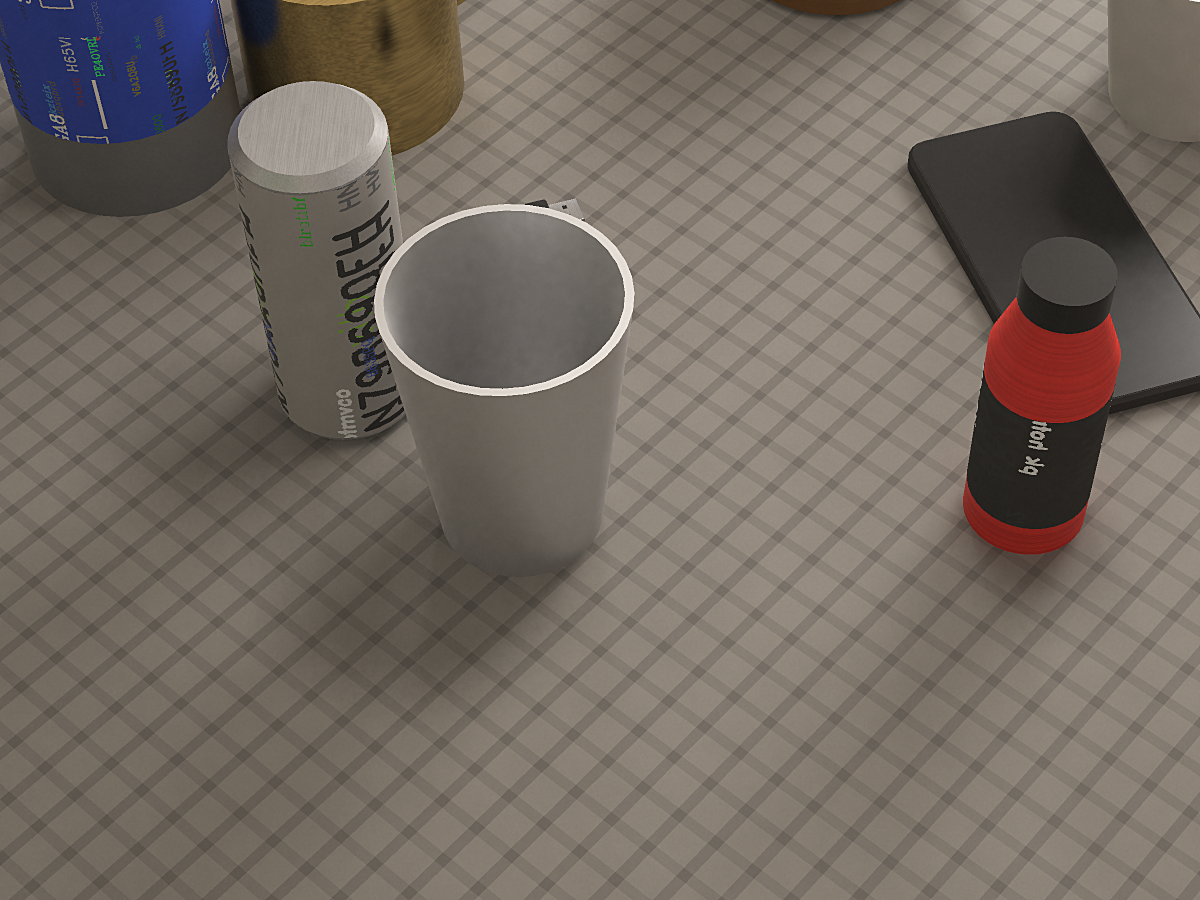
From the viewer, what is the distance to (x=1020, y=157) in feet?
3.031

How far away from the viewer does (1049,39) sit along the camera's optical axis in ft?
3.214

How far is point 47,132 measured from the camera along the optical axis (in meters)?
0.900

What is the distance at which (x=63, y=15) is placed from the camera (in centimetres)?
84.6

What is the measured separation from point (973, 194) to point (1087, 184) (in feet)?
0.149

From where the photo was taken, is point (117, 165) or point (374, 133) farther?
point (117, 165)

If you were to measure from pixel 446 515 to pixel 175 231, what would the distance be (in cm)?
20.2

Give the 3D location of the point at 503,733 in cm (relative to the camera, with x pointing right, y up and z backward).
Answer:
(-3.2, -9.4, -77.0)

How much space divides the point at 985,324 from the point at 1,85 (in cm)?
42.4

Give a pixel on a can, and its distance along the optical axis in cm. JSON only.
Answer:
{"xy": [320, 250], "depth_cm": 76.9}

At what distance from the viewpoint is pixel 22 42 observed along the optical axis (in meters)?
0.864

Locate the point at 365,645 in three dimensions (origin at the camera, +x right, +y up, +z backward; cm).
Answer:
(-8.0, -6.7, -79.4)

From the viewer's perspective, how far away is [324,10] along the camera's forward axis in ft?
2.891

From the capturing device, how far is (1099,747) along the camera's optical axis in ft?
2.498

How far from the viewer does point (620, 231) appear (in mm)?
915

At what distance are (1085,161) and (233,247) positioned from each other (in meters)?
0.339

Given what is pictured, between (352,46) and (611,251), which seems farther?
(352,46)

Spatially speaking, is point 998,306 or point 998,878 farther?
point 998,306

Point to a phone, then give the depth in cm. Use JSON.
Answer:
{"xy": [1052, 196], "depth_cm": 91.0}
